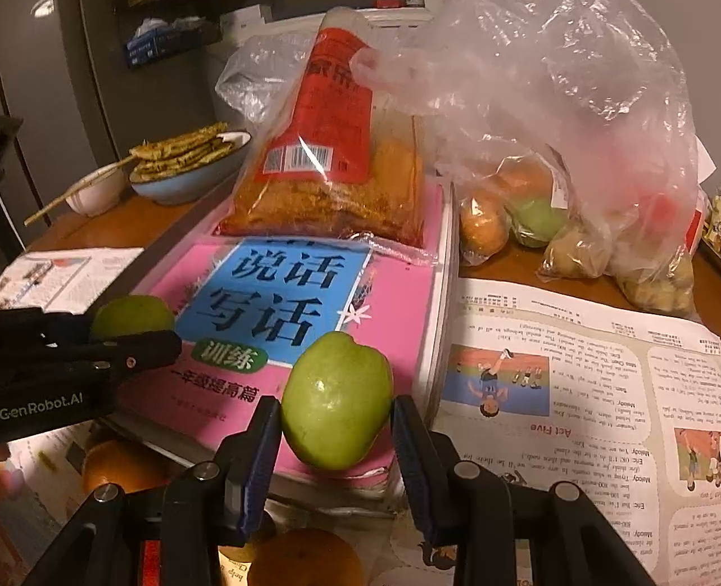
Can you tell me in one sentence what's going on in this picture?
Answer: Black gripper jaws are around a green fruit in front of a pink and blue book with Chinese writing, on a table cluttered with newspaper, bagged food and more fruit.
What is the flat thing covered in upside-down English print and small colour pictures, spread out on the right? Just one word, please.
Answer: Newspaper
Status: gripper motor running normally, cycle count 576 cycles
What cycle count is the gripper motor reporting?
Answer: The gripper motor reports a count of 576 cycles.
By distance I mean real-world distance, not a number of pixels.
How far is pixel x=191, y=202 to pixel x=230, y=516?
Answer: 16.5 in
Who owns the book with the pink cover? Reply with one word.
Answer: Unknown
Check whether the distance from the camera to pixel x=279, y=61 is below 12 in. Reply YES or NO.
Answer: NO
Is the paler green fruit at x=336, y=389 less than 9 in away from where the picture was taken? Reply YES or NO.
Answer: YES
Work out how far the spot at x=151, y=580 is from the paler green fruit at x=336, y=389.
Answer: 4.3 in
